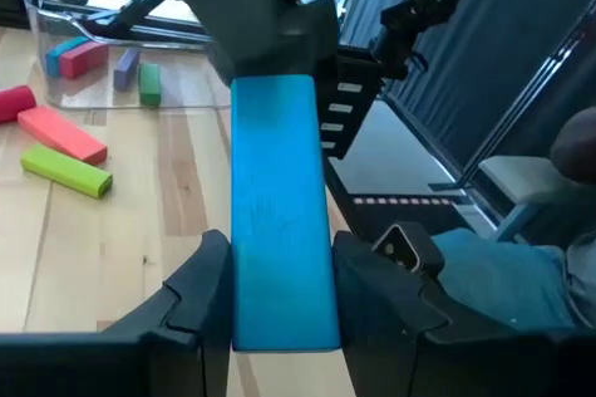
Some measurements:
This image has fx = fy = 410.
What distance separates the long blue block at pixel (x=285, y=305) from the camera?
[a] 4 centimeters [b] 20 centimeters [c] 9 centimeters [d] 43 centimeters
c

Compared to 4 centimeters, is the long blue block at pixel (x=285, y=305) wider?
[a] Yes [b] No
b

